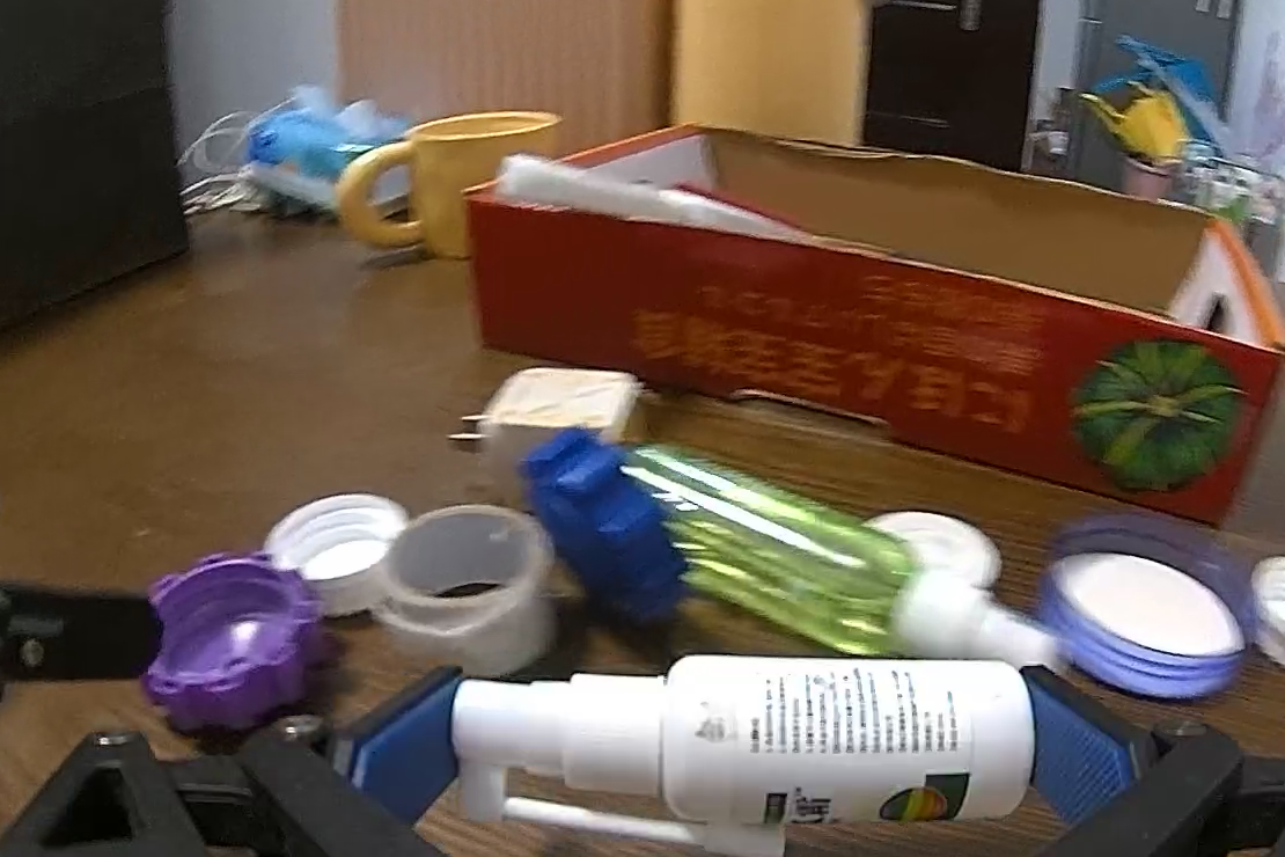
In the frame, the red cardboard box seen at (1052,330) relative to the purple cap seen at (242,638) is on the right.
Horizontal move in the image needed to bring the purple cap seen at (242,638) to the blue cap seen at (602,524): right.
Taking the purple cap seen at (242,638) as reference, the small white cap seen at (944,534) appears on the right side in the photo.
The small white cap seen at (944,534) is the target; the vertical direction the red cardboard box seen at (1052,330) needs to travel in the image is down.
